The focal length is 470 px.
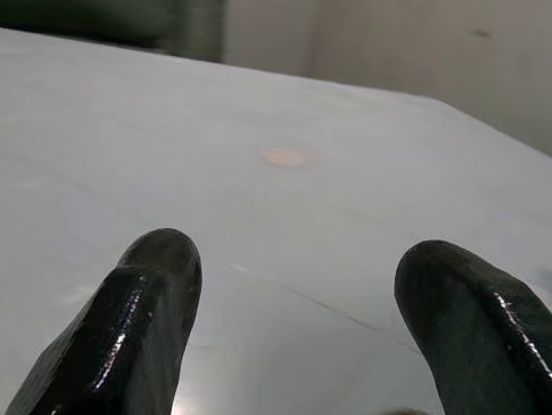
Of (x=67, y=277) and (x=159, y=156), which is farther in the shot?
(x=159, y=156)

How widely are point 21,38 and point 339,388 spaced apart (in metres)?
0.637

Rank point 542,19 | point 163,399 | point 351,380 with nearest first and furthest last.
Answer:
1. point 163,399
2. point 351,380
3. point 542,19

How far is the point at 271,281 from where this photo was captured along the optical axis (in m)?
0.235

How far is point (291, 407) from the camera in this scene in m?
0.163

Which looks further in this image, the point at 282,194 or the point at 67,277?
the point at 282,194

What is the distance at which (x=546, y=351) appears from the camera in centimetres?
6.2

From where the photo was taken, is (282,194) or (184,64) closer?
(282,194)

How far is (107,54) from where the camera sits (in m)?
0.633

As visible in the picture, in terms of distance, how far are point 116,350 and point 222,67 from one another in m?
0.700

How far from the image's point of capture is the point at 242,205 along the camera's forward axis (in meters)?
0.306

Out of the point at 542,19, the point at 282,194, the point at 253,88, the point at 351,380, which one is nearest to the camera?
the point at 351,380

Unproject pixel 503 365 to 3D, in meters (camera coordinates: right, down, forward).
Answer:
(0.032, 0.022, 0.065)

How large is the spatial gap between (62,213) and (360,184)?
0.237 metres

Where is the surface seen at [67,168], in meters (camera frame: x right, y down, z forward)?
(-0.135, -0.025, 0.298)

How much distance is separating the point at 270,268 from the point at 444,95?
0.881 metres

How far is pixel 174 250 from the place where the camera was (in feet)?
0.290

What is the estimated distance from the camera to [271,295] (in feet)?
0.729

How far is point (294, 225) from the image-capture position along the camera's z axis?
0.978 feet

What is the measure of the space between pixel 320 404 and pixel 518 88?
0.871 m

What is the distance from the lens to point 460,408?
0.078m

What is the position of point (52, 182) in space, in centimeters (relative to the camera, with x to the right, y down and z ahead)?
(-13.4, -1.5, 27.5)
